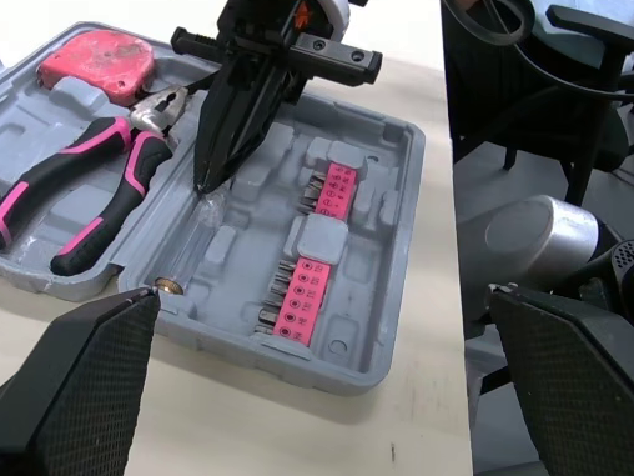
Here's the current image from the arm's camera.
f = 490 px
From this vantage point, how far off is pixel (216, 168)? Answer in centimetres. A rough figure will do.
24 cm.

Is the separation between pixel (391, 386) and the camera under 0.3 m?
Yes.

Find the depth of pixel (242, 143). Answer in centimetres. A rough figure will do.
24 cm.

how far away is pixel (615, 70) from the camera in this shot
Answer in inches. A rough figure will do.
36 in.

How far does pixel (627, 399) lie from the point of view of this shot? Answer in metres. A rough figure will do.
0.06 m.

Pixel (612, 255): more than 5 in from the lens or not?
Yes.

